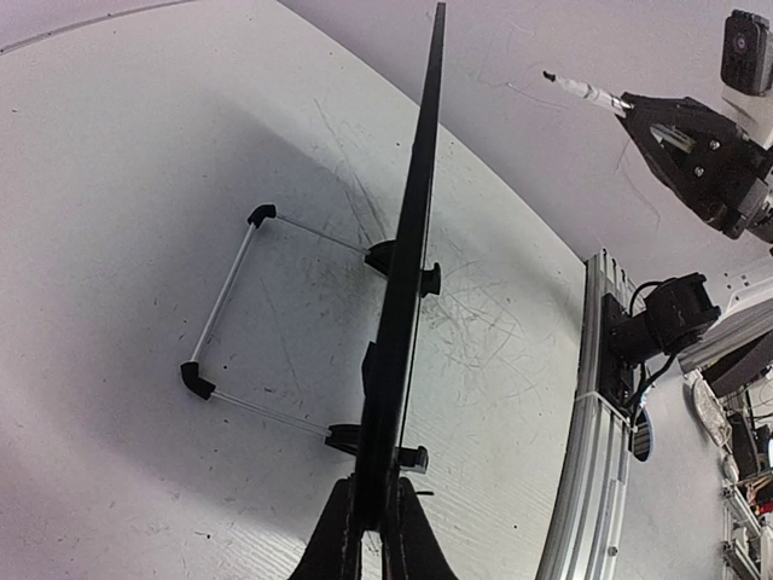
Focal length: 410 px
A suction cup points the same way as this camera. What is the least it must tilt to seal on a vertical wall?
45 deg
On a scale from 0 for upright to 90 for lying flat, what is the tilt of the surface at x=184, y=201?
90 deg
